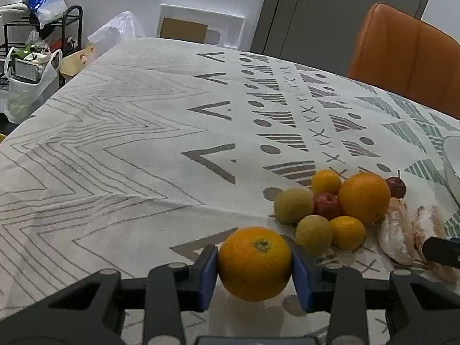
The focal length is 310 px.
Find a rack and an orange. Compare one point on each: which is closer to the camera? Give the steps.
Rack: at (73, 13), depth ~ 135.8 cm
Orange: at (254, 258), depth ~ 12.7 cm
Comparison: 12.7 < 135.8
Answer: orange
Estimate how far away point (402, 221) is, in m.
0.230
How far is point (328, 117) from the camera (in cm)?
35.4
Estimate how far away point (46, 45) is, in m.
1.312
